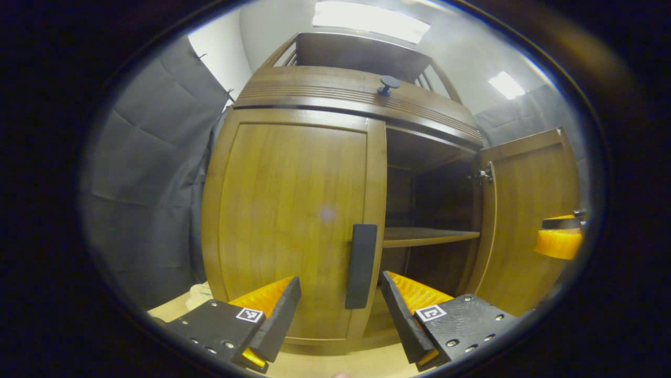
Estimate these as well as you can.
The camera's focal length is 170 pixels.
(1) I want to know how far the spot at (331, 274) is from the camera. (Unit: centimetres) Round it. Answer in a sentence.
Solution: Relative to the camera, the spot at (331, 274) sits at a depth of 6 centimetres.
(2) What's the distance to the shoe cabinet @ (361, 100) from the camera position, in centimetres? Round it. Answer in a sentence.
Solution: Along the camera's viewing axis, the shoe cabinet @ (361, 100) is 7 centimetres out.
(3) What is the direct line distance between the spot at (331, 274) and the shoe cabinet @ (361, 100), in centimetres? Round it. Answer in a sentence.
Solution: As the crow flies, the spot at (331, 274) to the shoe cabinet @ (361, 100) is 9 centimetres.
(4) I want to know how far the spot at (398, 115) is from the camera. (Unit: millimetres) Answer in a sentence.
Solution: The distance from the camera to the spot at (398, 115) is 73 millimetres.
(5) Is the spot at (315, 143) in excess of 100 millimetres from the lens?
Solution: no
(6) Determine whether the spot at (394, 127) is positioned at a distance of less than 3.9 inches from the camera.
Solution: yes
